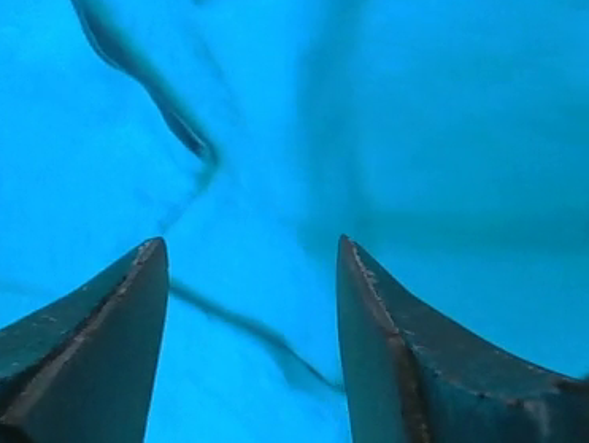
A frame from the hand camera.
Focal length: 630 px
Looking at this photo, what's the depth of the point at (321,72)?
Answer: 8.6 in
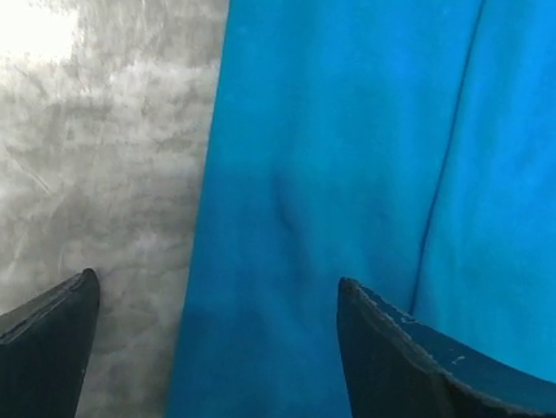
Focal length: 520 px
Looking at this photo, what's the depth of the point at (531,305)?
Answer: 8.0 in
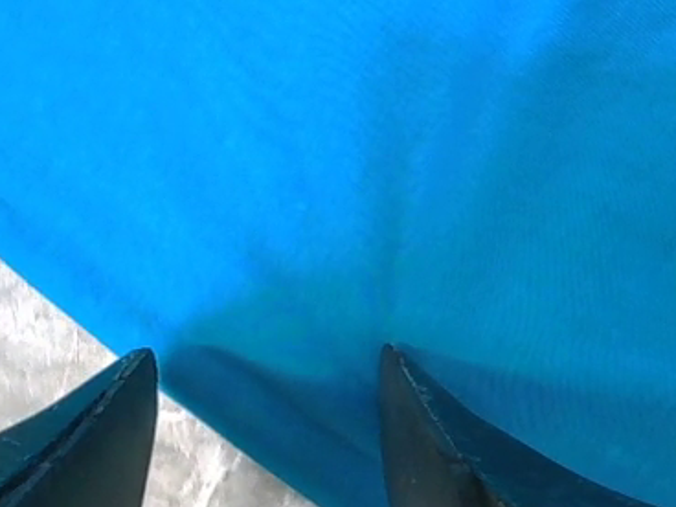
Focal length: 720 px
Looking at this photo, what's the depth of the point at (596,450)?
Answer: 5.6 in
